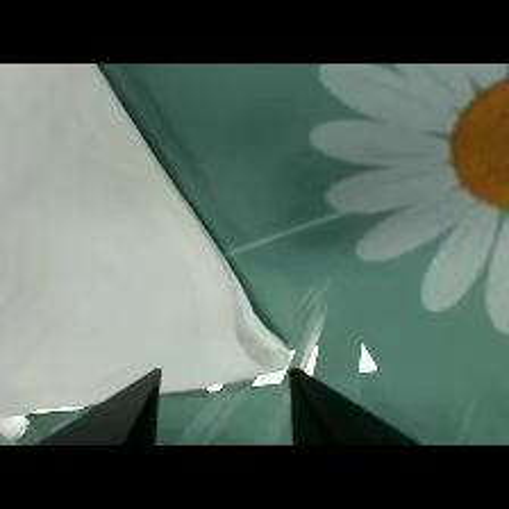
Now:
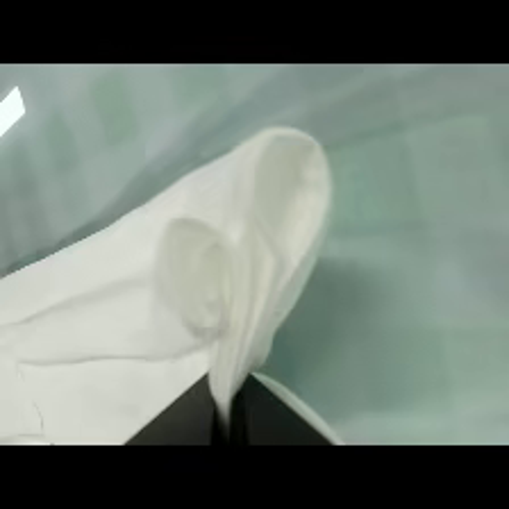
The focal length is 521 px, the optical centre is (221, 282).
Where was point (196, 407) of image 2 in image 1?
on the gripper
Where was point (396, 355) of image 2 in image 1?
out of view
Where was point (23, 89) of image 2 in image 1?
out of view
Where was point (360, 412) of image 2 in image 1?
out of view
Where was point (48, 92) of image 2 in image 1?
out of view
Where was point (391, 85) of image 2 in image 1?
out of view
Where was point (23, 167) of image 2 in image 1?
out of view
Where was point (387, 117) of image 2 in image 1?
out of view
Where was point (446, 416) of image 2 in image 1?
out of view
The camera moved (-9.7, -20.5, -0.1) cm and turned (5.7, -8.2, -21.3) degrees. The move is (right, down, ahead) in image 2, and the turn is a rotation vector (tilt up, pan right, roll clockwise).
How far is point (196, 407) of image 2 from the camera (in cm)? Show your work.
Match in image 1: it moves with the camera, so can't triangulate
Depth by eye ≈ 15.4 cm
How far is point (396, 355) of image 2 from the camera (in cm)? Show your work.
Match in image 1: out of view, so can't triangulate
Depth by eye ≈ 22.0 cm
